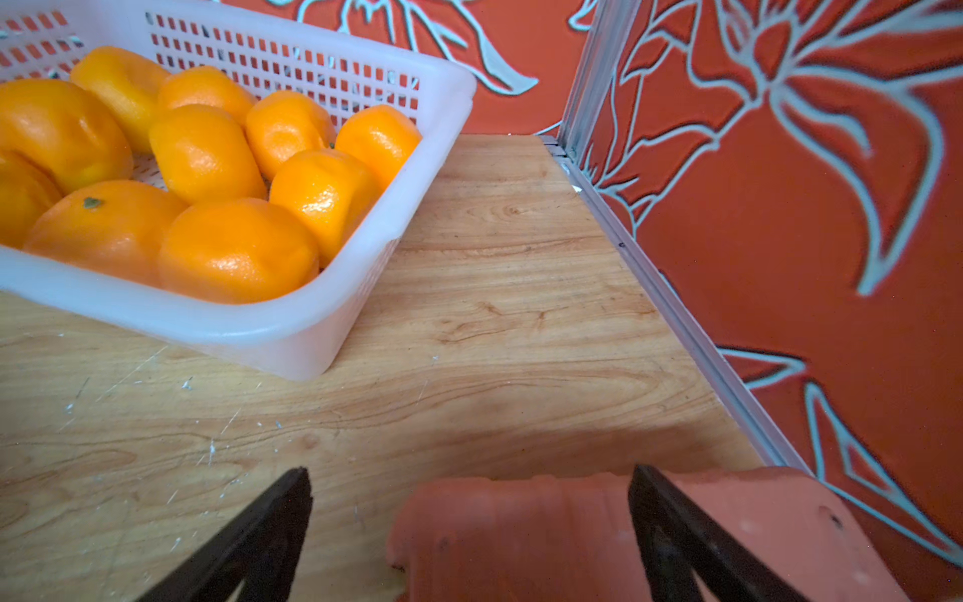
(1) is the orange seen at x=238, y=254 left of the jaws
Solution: yes
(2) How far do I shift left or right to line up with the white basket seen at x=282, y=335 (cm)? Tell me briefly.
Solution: Looks like 5.9 centimeters to the left.
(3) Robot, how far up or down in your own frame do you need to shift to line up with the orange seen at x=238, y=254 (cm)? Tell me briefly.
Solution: Roughly 3.1 centimeters up.
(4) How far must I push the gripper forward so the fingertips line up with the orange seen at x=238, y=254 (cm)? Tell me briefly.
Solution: Estimated 8.9 centimeters.
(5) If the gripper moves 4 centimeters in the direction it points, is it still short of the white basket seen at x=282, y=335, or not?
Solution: no
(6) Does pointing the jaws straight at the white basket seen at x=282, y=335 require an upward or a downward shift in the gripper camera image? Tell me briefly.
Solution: Up from the camera's view.
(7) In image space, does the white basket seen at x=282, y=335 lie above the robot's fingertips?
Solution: Yes.
